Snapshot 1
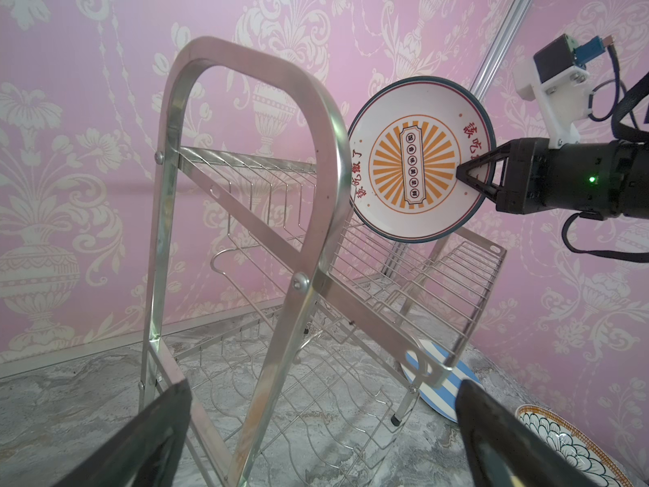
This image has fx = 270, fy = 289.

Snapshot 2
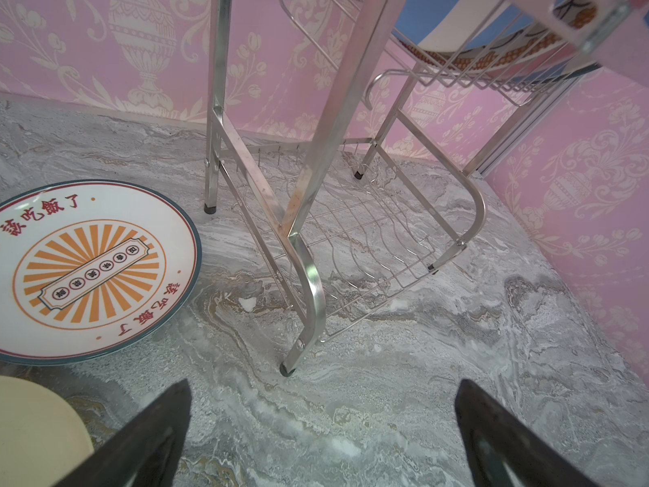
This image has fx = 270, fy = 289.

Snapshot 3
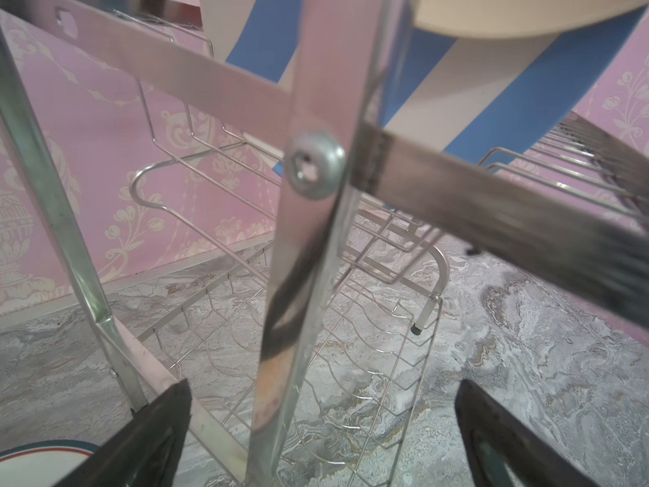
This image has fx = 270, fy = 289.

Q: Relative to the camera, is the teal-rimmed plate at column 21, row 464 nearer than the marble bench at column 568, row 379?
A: yes
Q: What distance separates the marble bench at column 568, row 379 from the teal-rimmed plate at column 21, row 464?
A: 682 mm
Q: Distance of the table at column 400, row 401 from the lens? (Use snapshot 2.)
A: 336 mm
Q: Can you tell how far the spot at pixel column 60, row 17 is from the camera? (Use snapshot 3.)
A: 80 mm
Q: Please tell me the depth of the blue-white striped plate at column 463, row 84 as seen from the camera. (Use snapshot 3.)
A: 116 mm
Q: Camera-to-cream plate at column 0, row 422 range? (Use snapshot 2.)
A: 206 mm
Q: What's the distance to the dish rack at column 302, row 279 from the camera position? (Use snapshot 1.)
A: 140 mm
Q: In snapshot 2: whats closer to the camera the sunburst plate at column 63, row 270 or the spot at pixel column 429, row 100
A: the sunburst plate at column 63, row 270
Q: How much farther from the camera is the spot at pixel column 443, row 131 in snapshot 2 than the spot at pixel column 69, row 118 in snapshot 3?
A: 425 mm
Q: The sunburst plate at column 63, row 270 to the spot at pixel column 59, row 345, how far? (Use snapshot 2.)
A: 77 mm
